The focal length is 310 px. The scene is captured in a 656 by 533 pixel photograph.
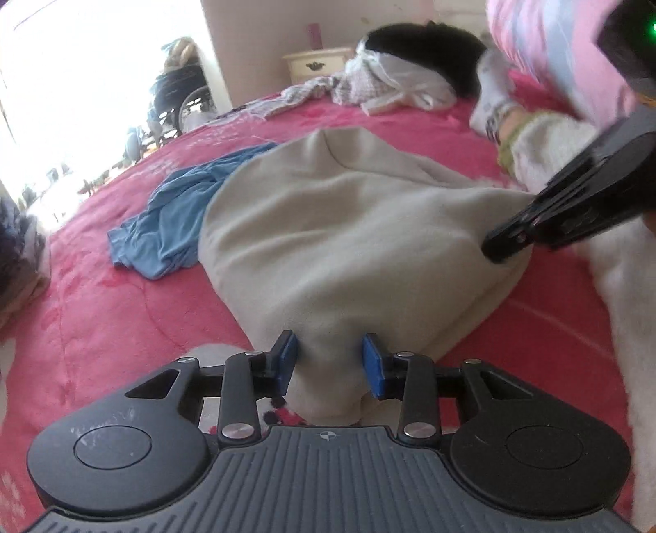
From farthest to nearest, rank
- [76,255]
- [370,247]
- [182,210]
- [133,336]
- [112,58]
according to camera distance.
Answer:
[112,58] → [76,255] → [182,210] → [133,336] → [370,247]

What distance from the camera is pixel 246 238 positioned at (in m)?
0.225

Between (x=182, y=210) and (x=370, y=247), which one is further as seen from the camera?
(x=182, y=210)

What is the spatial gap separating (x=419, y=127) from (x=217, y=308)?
1.410ft

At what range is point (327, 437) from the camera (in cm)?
6.1

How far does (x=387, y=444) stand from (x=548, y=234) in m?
0.126

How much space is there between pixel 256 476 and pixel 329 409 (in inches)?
3.94

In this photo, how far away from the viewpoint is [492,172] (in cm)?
33.8

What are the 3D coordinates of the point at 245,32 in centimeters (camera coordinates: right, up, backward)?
(-49.6, 136.6, -133.0)

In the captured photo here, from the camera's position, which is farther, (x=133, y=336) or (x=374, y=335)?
(x=133, y=336)

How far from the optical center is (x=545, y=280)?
216mm

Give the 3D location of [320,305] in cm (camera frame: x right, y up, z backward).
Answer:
(-0.6, -1.8, -16.1)

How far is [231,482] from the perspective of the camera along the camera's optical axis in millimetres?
46

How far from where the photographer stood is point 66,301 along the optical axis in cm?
32.4

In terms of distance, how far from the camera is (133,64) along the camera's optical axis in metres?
1.875

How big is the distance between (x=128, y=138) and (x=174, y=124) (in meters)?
0.409

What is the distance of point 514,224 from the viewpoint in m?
0.151

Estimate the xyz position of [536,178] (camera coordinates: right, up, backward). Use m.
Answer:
(0.214, 0.097, -0.262)

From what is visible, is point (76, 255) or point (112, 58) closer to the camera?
point (76, 255)

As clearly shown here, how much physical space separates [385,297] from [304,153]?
19.5 centimetres

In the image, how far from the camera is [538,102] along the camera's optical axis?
0.517m

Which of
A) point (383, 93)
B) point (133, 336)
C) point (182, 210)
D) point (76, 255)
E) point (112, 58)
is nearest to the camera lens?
point (133, 336)

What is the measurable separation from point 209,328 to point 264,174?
14.9 centimetres
